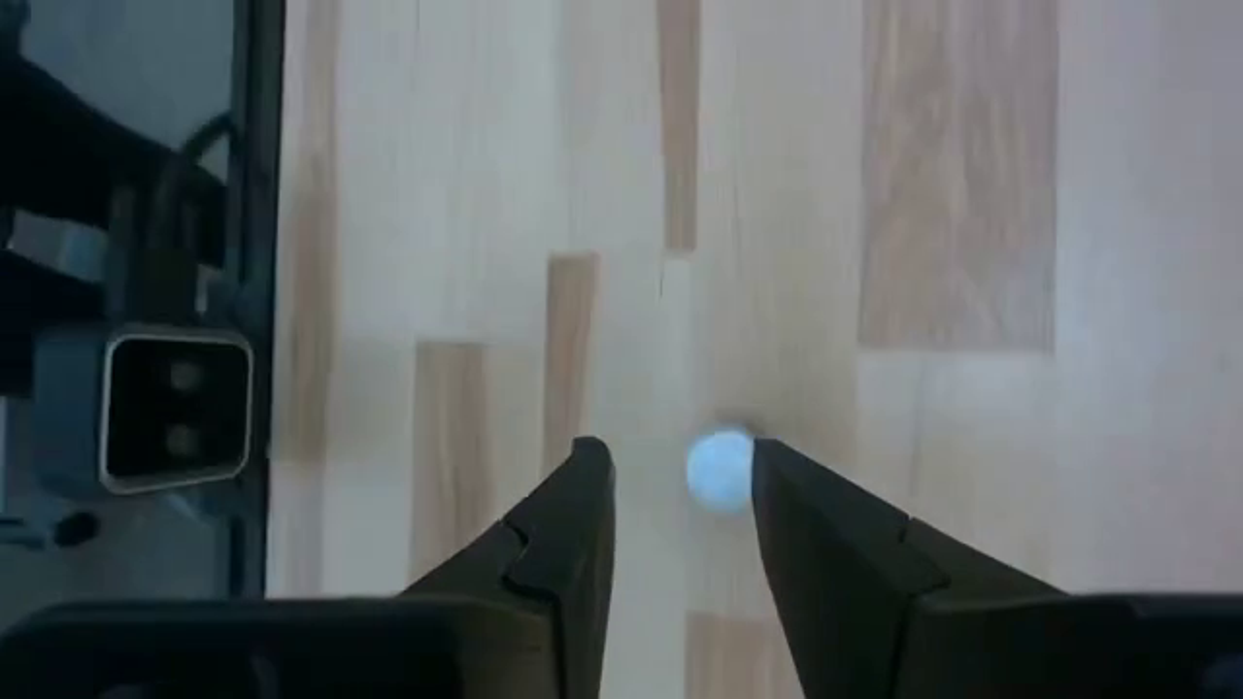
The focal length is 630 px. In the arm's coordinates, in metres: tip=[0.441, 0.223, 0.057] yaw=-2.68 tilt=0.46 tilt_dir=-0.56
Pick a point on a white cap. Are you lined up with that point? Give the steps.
White cap: pixel (719, 468)
Where the gripper would land: (722, 430)
Offset right in the picture ≈ 0.000 m
Offset up in the picture ≈ -0.009 m
Picture right, in the arm's axes = (cos(yaw), sin(yaw)) = (cos(-2.68), sin(-2.68)) = (-0.895, -0.445)
Picture up, in the arm's axes = (-sin(yaw), cos(yaw)) = (0.445, -0.895)
Move = offset right × picture right + offset up × picture up = 0.000 × (-0.895, -0.445) + (-0.009) × (0.445, -0.895) = (-0.004, 0.008) m
Goal = tip + move = (0.441, 0.223) + (-0.004, 0.008) = (0.437, 0.231) m
Length of the move = √((-0.004)² + 0.008²) = 0.009 m
Lined up (within 0.02 m)? 0.009 < 0.02, so yes
